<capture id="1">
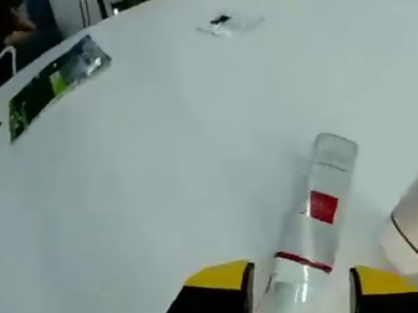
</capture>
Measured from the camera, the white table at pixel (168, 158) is 0.190 m away.
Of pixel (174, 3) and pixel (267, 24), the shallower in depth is pixel (267, 24).
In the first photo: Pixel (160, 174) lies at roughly 0.183 m from the camera.
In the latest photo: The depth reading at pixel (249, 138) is 0.188 m.
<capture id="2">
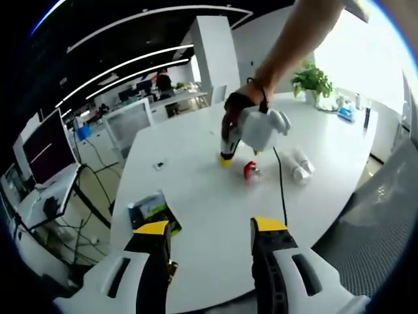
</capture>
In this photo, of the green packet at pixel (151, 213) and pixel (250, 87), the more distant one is the green packet at pixel (151, 213).
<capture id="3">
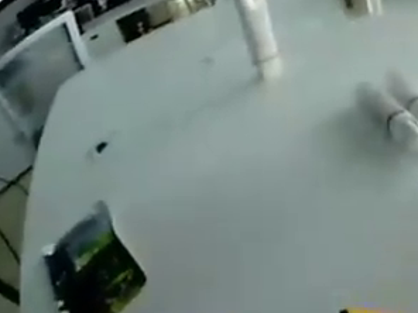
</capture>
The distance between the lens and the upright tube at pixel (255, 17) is 0.407 m.
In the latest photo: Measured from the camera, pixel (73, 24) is 1.017 m away.
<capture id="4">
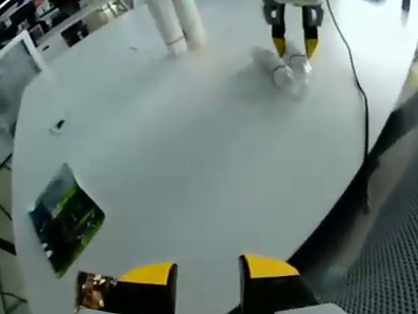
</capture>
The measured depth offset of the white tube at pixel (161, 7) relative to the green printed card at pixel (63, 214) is 0.083 m.
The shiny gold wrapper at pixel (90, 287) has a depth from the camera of 0.199 m.
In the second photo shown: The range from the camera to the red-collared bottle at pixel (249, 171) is 0.341 m.
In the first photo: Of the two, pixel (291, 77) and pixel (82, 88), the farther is pixel (82, 88).
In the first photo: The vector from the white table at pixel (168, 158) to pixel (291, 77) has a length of 0.129 m.
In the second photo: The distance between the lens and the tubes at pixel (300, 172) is 0.291 m.
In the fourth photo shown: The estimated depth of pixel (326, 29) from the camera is 0.401 m.
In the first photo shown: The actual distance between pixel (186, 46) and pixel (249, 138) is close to 0.151 m.
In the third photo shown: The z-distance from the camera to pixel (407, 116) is 0.263 m.
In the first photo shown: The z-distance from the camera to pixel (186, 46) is 0.276 m.
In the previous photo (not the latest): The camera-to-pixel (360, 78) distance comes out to 0.393 m.
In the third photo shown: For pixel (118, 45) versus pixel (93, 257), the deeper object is pixel (118, 45).
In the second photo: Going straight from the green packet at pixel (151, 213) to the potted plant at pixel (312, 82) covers 1.226 m.
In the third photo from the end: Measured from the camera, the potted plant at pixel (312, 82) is 0.723 m away.
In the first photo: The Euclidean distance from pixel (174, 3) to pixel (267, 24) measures 0.173 m.
